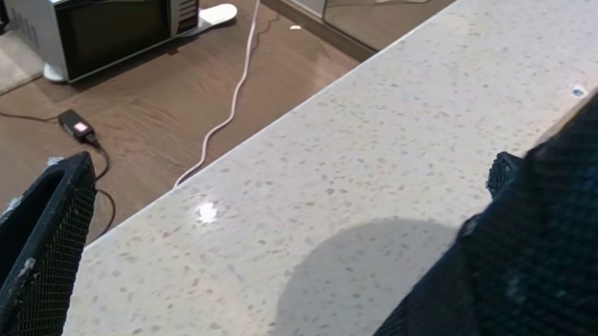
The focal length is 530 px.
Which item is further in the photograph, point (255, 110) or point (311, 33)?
point (311, 33)

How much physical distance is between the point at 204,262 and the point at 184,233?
18 mm

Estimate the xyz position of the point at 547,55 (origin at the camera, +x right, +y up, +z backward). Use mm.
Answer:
(161, 73, -359)

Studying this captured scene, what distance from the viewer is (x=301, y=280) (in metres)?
0.22

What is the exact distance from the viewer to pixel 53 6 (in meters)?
1.15

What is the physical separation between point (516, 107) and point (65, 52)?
1.19 metres

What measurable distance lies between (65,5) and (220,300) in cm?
117.1

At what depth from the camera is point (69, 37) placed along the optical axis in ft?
4.03

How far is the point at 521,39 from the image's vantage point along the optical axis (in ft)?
1.21

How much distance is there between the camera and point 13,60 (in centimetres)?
136.0

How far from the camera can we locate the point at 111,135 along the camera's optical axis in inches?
49.26

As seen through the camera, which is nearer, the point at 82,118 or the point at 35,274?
the point at 35,274

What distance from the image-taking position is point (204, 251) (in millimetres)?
221

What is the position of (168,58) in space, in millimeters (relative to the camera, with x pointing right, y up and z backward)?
(-375, 311, -1467)

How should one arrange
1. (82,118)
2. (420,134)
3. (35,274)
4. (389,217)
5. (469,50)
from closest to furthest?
(35,274) < (389,217) < (420,134) < (469,50) < (82,118)

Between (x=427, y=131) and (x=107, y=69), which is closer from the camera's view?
(x=427, y=131)

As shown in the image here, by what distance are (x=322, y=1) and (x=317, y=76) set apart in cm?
23.2

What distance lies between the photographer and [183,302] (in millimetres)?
204

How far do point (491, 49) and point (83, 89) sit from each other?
120.8 centimetres

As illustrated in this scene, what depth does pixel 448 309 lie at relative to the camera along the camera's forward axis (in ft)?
0.26

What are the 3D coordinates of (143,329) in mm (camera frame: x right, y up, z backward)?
(-60, -62, -194)

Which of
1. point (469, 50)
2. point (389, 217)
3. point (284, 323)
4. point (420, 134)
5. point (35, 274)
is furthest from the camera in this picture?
point (469, 50)

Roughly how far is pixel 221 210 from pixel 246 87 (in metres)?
1.24
